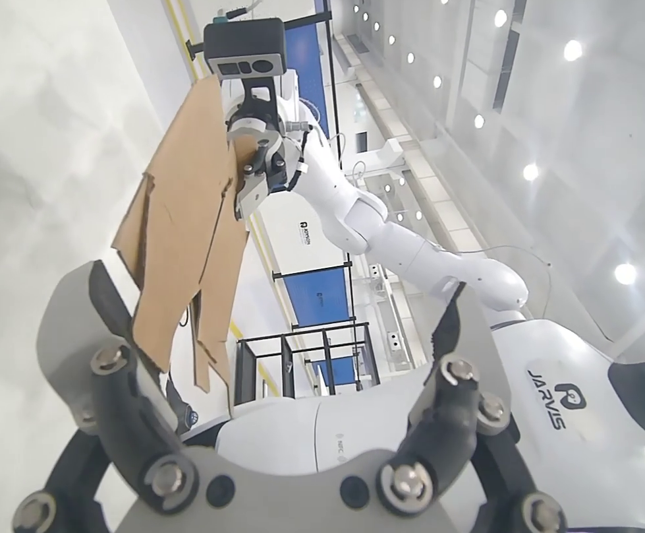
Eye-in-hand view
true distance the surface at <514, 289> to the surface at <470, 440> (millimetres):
593
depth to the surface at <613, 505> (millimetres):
327
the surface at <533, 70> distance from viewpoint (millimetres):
3760
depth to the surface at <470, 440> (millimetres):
69
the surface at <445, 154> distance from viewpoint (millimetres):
5615
